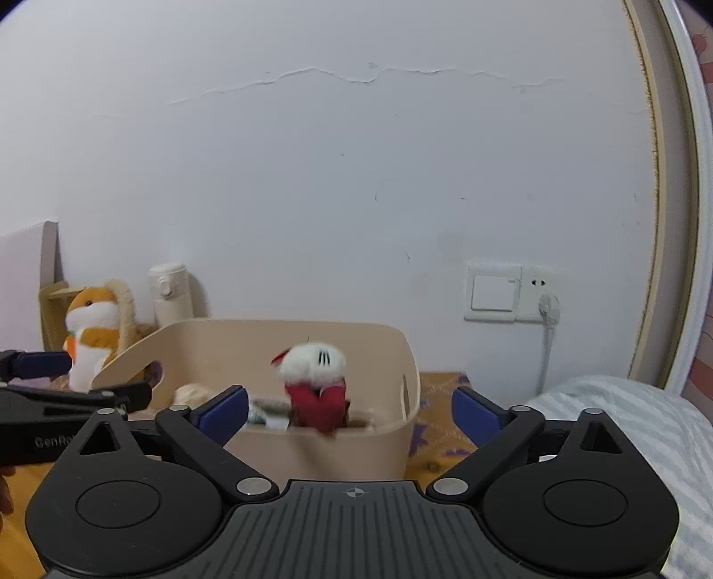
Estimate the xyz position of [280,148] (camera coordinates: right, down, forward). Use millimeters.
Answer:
(-107, -233, 425)

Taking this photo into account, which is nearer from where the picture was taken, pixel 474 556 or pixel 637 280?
pixel 474 556

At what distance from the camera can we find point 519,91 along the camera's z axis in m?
0.374

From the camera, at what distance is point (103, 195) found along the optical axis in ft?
1.473

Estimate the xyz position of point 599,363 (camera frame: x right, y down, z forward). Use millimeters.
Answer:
(456, 96, 497)

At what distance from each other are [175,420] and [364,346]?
1.029 ft

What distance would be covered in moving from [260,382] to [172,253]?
0.871 feet

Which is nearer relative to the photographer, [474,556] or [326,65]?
[474,556]

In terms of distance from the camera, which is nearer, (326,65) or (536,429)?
(536,429)

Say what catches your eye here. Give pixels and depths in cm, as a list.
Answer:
- beige bin [339,446]: 19.8 cm
- white-and-red plush [314,377]: 22.5 cm

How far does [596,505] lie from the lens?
0.139ft

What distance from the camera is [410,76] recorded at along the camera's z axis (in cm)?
38.2

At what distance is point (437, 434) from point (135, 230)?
0.564m

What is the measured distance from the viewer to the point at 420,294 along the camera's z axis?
48.1 cm

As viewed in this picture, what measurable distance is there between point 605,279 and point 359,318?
0.432m

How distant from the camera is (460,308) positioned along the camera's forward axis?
0.483 meters

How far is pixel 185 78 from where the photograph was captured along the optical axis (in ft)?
1.266

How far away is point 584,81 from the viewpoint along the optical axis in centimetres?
34.9
